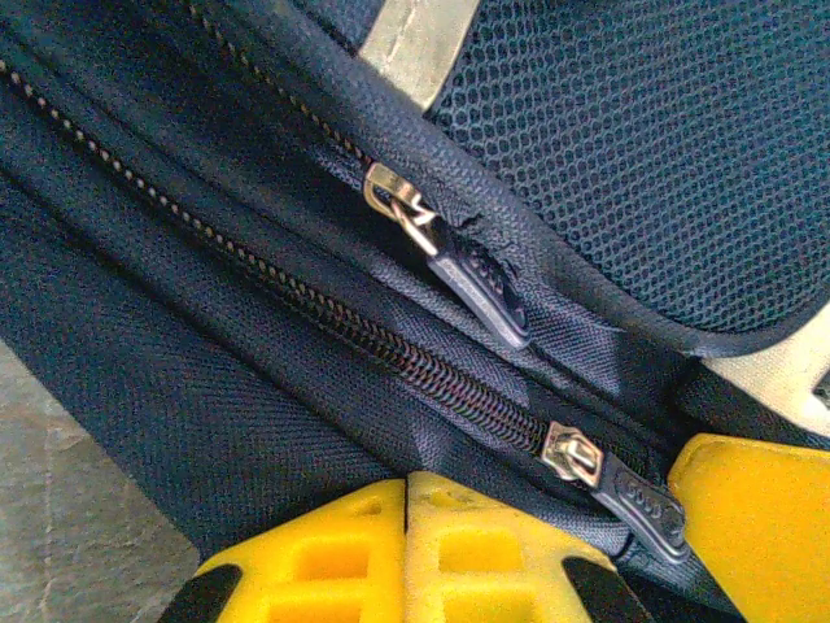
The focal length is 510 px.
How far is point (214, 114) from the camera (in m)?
0.076
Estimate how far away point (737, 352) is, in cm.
8.8
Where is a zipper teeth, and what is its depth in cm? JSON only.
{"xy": [424, 370], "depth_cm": 8.7}
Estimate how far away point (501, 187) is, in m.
0.066
